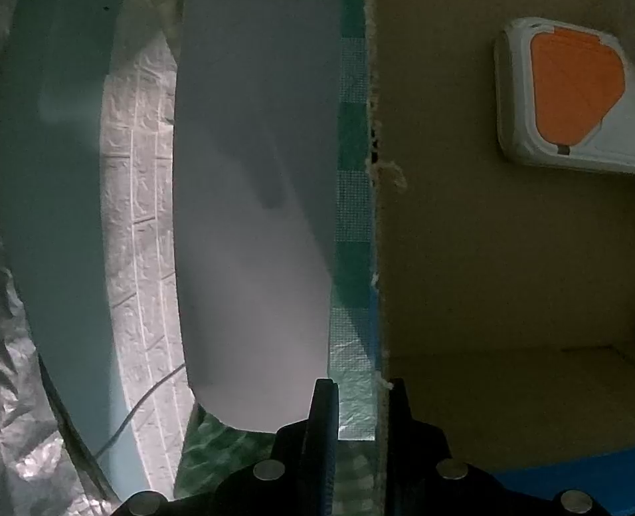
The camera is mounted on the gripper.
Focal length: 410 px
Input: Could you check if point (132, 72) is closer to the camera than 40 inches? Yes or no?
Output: yes
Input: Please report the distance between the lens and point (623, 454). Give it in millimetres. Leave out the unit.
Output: 83
